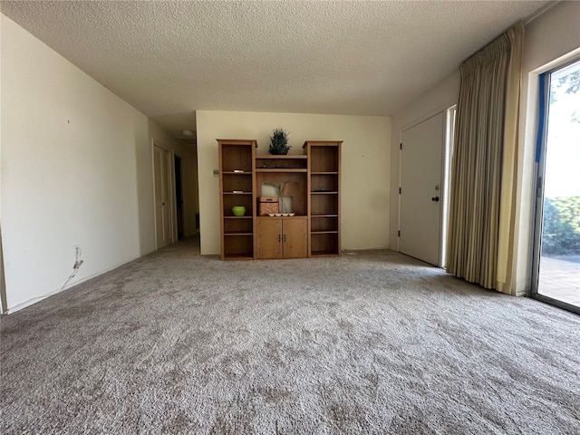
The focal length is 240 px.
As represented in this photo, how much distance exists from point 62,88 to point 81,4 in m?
1.06

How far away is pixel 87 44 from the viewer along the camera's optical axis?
7.41 feet

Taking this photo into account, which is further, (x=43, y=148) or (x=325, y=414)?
(x=43, y=148)

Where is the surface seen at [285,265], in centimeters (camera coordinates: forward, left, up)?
(339, 7, -67)

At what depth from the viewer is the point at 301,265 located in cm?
338

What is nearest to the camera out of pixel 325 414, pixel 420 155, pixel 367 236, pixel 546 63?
pixel 325 414

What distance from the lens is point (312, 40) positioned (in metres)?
2.23

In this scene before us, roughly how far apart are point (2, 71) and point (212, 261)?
2749 millimetres

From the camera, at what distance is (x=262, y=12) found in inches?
74.5

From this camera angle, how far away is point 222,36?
217cm

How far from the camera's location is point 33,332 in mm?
1624

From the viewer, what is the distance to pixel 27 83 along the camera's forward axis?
210 centimetres

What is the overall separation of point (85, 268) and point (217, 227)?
1.83 metres

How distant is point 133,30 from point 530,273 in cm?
414

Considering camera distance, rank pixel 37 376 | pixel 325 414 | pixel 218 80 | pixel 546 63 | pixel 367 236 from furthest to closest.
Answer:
1. pixel 367 236
2. pixel 218 80
3. pixel 546 63
4. pixel 37 376
5. pixel 325 414

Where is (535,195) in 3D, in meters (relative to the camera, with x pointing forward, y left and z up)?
(2.12, -2.18, 0.20)

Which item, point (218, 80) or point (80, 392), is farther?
point (218, 80)

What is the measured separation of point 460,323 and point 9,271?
3518mm

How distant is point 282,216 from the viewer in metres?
3.79

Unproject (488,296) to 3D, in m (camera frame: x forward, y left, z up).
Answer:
(2.17, -1.81, -0.72)

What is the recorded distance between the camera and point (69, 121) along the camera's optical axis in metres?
2.56

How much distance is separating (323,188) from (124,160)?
3137 millimetres

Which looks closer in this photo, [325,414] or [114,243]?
[325,414]
